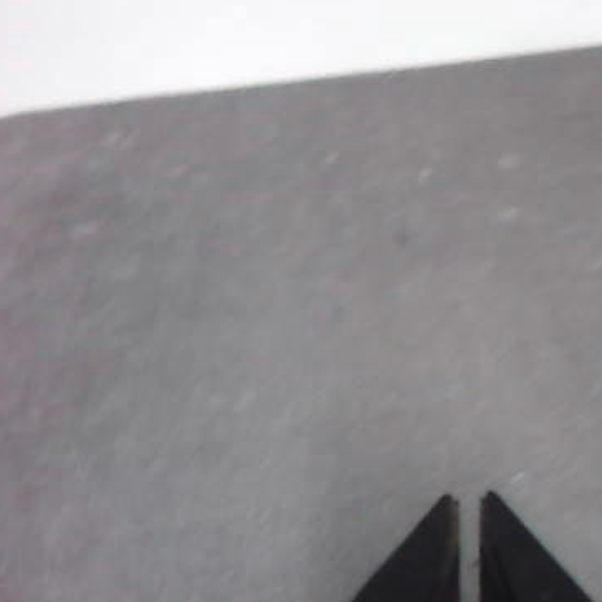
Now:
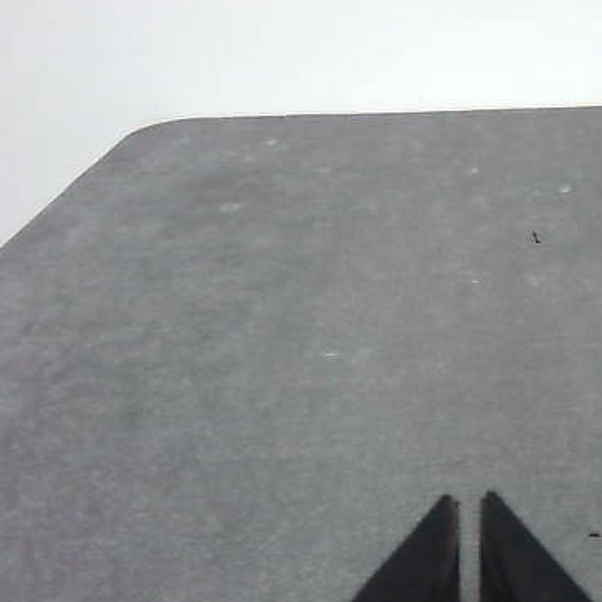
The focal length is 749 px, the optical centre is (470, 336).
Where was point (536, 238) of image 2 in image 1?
[402, 240]
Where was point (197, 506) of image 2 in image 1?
[111, 593]
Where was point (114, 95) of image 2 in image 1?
out of view
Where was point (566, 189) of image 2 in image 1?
[425, 175]
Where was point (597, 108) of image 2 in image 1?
[449, 67]
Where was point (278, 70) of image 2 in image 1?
[107, 54]
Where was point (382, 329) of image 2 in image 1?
[263, 367]
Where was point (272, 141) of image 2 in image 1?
[113, 137]
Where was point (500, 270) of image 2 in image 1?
[370, 282]
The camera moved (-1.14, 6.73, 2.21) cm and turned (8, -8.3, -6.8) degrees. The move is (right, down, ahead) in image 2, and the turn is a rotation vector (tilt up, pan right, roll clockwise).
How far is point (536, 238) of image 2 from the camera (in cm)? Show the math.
Match in image 1: (402, 240)
Lens distortion: small
Without the rotation = (402, 240) rotated by (-8, 8.3, 6.8) degrees = (516, 344)
Shift in y = 344 − 238 = 106 px
Pixels from centre = 344 − 336 = 8 px
Depth = (focal length × move down − pixels from centre × move ahead) ÷ shift = (749 × 6.73 − 8 × 2.21) ÷ 106 = (5040.77 − 17.68) ÷ 106 = 5023.09 ÷ 106 = 47.4 cm
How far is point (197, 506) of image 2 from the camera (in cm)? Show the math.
Match in image 1: (111, 593)
Lens distortion: small
Without the rotation = (111, 593) rotated by (-8, 8.3, 6.8) degrees = (188, 658)
Shift in y = 658 − 506 = 152 px
Pixels from centre = 658 − 336 = 322 px
Depth = (focal length × move down − pixels from centre × move ahead) ÷ shift = (749 × 6.73 − 322 × 2.21) ÷ 152 = (5040.77 − 711.62) ÷ 152 = 4329.15 ÷ 152 = 28.5 cm
